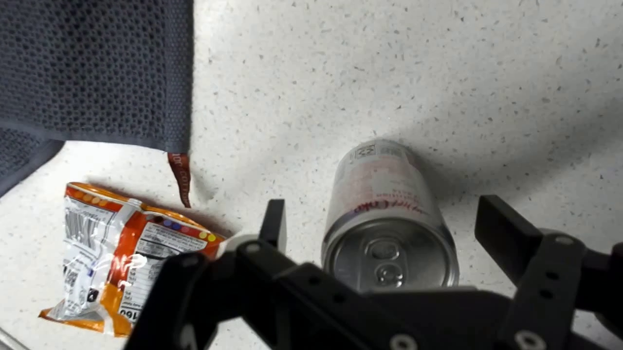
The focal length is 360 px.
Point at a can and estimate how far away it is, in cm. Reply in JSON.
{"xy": [384, 194], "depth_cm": 14.6}
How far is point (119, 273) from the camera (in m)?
0.23
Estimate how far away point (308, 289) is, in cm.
8.9
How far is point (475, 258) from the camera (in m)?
0.24
